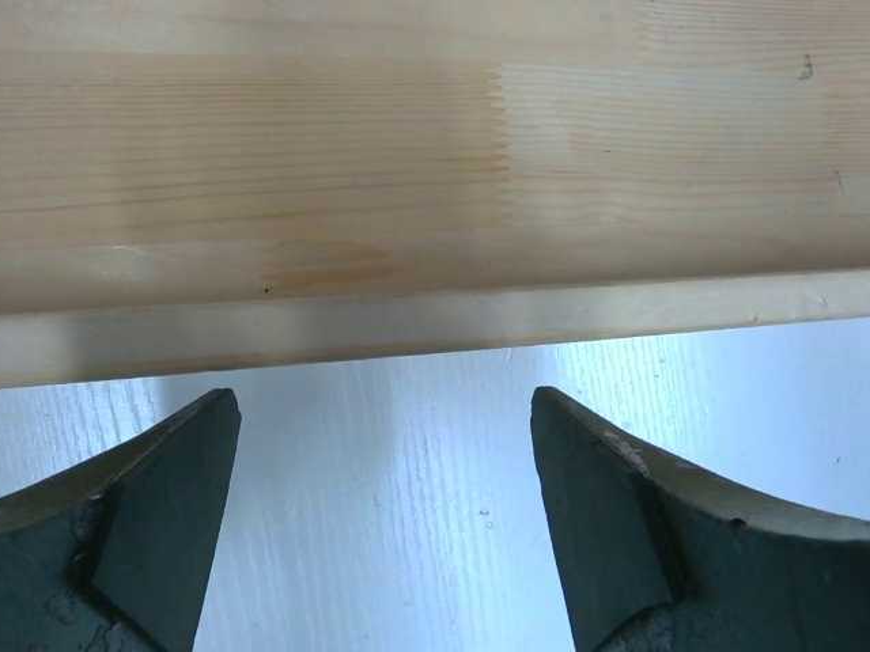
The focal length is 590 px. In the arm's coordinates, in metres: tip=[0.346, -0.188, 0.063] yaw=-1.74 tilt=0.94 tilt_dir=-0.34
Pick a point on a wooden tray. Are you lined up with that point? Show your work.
Wooden tray: at (143, 186)
Going straight down, the gripper lands at: (349, 388)
Offset right in the image ≈ -0.066 m
Offset up in the image ≈ 0.064 m
Image right, in the arm's axes = (cos(yaw), sin(yaw)) = (cos(-1.74), sin(-1.74)) = (-0.168, -0.986)
Image up, in the arm's axes = (-sin(yaw), cos(yaw)) = (0.986, -0.168)
Move = offset right · image right + offset up · image up = -0.066 · (-0.168, -0.986) + 0.064 · (0.986, -0.168) = (0.074, 0.054) m
Target = tip + move = (0.346, -0.188) + (0.074, 0.054) = (0.420, -0.134) m
Distance to move = √(0.074² + 0.054²) = 0.092 m
Lined up (within 0.02 m)? 0.092 ≥ 0.02, so no
